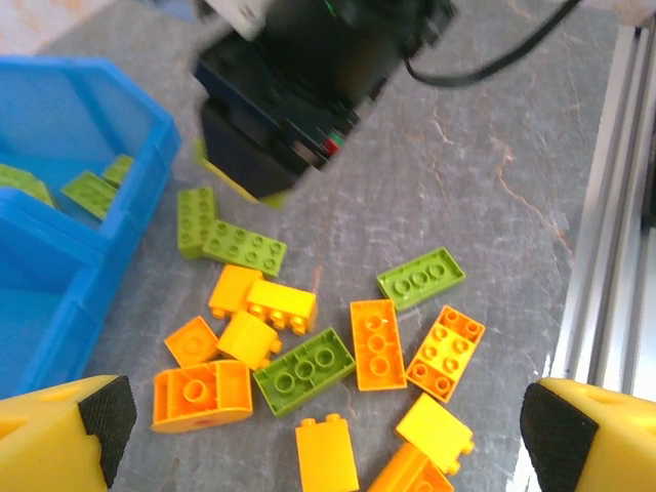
Tapping the orange lego at x=376, y=342 on its left side as the camera sees it: will that move the orange lego at x=376, y=342 away from the lime green brick at x=87, y=190?
yes
If a sheet were pulled sideways across the picture so it covered the orange lego at x=376, y=342 before the lime green brick at x=87, y=190, which side would it come from, right or left?
right
